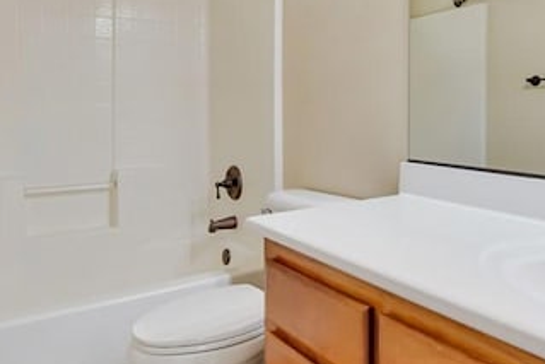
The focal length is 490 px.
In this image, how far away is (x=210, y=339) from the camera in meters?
1.59

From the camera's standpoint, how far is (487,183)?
4.07 ft

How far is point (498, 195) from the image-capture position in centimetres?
121

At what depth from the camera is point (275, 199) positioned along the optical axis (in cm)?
190

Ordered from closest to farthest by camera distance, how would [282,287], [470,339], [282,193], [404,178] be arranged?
[470,339], [282,287], [404,178], [282,193]

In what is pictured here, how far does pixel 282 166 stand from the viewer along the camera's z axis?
2.15 m

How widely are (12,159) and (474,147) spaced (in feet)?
6.88

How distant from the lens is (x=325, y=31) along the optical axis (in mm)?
1816

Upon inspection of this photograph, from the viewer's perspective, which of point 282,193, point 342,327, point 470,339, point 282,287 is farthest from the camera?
point 282,193

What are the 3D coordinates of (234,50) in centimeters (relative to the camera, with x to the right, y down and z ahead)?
(-19, -68, 250)

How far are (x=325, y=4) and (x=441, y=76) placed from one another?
2.06ft

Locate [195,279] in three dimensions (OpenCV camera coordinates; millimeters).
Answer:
(-292, 376, 2117)

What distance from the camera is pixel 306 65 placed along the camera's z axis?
1.95 metres

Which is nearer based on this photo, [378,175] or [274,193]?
[378,175]

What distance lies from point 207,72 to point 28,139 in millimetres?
940

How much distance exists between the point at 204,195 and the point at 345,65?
1.41 m

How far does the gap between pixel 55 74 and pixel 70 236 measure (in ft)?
2.60

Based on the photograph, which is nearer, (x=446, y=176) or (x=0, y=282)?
(x=446, y=176)

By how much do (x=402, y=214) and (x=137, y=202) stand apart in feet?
5.89

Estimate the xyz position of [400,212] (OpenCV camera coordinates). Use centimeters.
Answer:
(34, 8, 128)

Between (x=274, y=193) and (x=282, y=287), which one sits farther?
(x=274, y=193)

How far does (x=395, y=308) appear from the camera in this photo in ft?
2.78

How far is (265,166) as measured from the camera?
2236 mm
